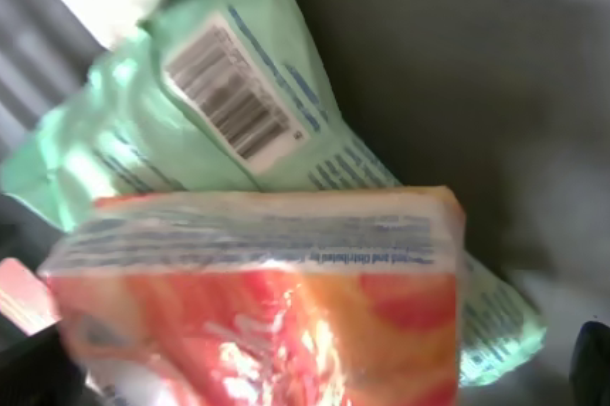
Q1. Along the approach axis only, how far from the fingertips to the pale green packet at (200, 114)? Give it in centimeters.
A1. 1.7 cm.

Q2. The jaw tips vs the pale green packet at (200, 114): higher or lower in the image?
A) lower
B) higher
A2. A

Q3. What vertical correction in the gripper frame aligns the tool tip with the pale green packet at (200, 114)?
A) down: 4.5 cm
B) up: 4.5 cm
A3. B

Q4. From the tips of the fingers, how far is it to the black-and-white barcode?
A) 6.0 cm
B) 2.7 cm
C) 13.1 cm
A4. A

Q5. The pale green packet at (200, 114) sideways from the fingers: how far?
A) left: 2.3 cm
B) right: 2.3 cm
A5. A

